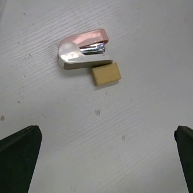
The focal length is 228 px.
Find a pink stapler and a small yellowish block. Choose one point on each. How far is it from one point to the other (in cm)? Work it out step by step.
Pink stapler: pixel (83, 55), depth ≈ 25.8 cm
Small yellowish block: pixel (106, 73), depth ≈ 27.9 cm
Offset in the image plane ≈ 3.0 cm
Depth offset = 27.9 − 25.8 = 2.1 cm
Straight-line distance = √(offset in the image plane² + depth offset²) = √(3.0² + 2.1²) = 3.7 cm
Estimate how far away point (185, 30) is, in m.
0.333
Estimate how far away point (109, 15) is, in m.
0.301
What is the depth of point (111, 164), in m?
0.279
